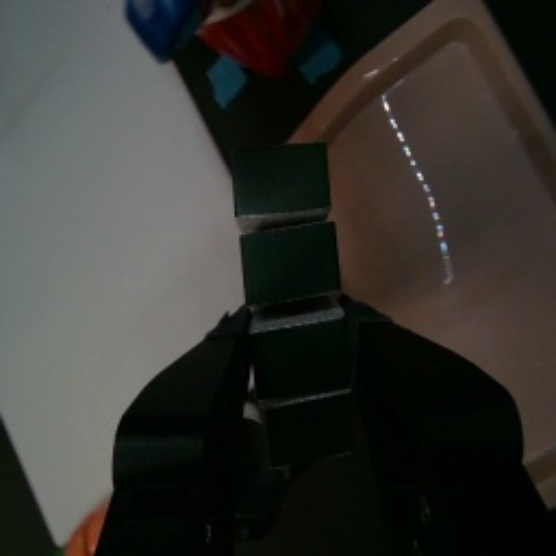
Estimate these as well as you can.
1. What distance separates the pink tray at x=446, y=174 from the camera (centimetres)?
approx. 20.7 cm
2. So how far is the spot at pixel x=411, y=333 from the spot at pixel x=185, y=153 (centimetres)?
approx. 20.2 cm
